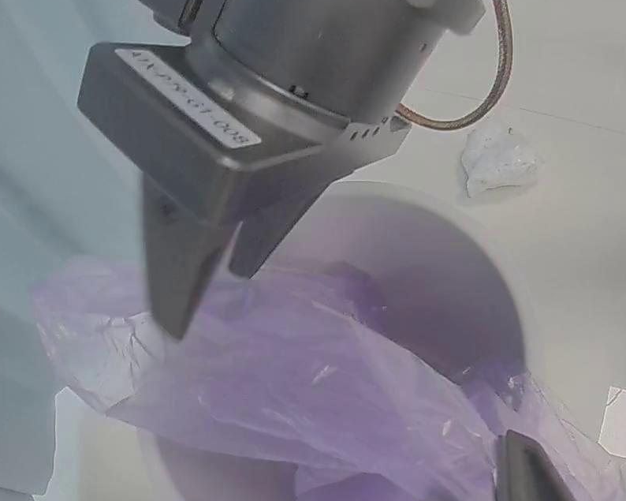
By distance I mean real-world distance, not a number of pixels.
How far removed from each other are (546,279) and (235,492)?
389mm

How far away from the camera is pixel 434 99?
653 millimetres

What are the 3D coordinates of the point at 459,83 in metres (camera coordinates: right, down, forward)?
(0.242, -0.300, 0.659)

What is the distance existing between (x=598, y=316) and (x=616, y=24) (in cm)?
71.6

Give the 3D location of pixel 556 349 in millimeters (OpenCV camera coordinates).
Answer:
(253, 113, 380)

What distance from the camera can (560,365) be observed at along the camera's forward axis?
36.9 centimetres

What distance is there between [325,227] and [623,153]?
490 mm

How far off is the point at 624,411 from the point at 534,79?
1.886ft

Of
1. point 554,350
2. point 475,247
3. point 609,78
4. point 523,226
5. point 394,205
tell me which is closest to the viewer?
point 475,247

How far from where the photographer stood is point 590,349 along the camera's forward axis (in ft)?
1.19

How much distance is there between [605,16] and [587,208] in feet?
1.95

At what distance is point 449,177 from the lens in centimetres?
55.2

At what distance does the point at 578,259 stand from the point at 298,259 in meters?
0.34

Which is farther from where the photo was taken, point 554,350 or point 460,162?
point 460,162

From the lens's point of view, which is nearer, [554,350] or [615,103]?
[554,350]

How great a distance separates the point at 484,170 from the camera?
1.572 ft

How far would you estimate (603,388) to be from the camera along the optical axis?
33.7cm

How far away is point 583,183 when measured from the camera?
47.0 cm

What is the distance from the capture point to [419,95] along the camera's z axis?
26.41 inches

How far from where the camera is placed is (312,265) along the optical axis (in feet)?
1.04

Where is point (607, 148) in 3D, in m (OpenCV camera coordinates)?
(0.426, -0.156, 0.485)

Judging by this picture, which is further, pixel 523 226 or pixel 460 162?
pixel 460 162

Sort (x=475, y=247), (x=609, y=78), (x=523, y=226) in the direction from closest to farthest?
1. (x=475, y=247)
2. (x=523, y=226)
3. (x=609, y=78)
